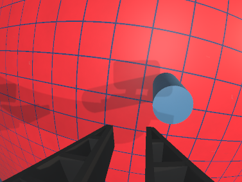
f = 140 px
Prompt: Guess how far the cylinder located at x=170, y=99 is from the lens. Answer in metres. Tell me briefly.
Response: The depth of the cylinder located at x=170, y=99 is 0.125m.

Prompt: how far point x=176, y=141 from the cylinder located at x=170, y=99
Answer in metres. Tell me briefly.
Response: From point x=176, y=141 to the cylinder located at x=170, y=99 it is 0.139m.

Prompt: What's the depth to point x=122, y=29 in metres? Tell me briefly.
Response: In camera coordinates, point x=122, y=29 has a depth of 0.196m.

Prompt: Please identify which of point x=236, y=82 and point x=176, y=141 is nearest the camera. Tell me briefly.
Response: For point x=236, y=82 versus point x=176, y=141, closer to the camera is point x=236, y=82.

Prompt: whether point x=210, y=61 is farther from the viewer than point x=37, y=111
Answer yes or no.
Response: No.

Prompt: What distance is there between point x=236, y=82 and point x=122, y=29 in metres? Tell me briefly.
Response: The Euclidean distance from point x=236, y=82 to point x=122, y=29 measures 0.202m.

